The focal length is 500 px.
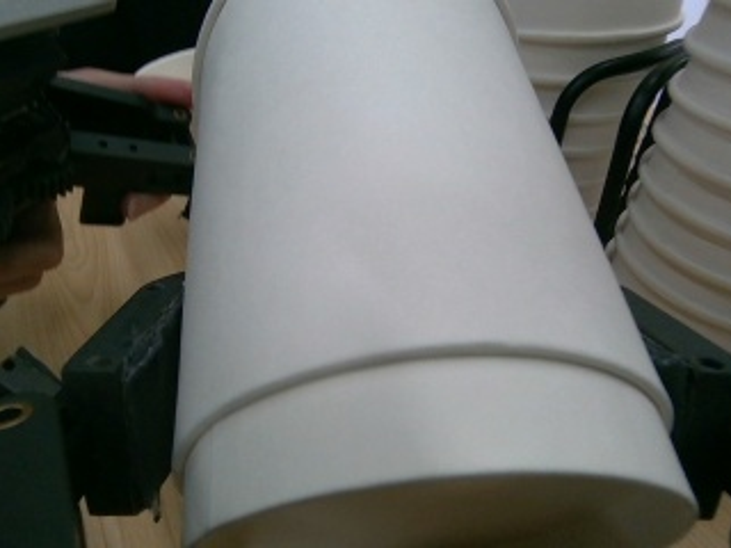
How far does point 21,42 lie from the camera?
121mm

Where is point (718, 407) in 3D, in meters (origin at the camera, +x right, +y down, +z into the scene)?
(0.046, 0.017, 0.067)

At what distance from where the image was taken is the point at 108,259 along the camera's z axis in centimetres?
31.6

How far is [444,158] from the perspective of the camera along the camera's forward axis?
0.201 feet

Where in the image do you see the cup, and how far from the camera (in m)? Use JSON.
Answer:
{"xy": [389, 229], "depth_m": 0.056}

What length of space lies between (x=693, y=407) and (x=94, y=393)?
77 mm

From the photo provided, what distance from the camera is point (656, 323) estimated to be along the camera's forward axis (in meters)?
0.078

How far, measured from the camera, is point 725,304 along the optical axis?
16.0cm

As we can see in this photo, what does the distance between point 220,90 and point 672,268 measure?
157mm

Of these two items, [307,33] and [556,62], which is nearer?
[307,33]

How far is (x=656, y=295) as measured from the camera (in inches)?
7.03

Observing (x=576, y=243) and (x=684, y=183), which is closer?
(x=576, y=243)

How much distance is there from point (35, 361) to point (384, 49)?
11.9 cm

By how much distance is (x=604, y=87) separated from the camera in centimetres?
19.5

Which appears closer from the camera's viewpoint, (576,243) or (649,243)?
(576,243)

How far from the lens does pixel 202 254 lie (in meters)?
0.068

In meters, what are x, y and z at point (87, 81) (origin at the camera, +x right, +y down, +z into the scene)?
(-0.101, -0.071, 0.174)

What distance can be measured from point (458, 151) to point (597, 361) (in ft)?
0.095
